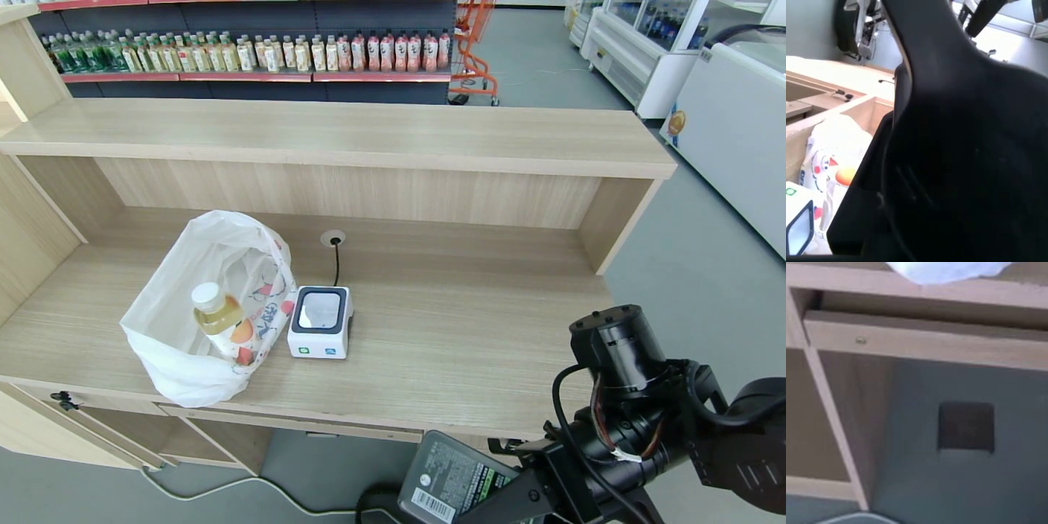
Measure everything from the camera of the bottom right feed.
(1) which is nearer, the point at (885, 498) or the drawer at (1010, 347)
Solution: the drawer at (1010, 347)
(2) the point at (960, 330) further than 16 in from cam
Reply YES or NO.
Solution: YES
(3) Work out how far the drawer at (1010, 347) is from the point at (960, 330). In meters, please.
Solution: 0.053 m
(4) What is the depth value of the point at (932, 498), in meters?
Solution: 1.095 m
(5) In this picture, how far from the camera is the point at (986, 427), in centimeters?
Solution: 115.7 cm
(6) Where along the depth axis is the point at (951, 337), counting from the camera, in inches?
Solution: 21.7 in
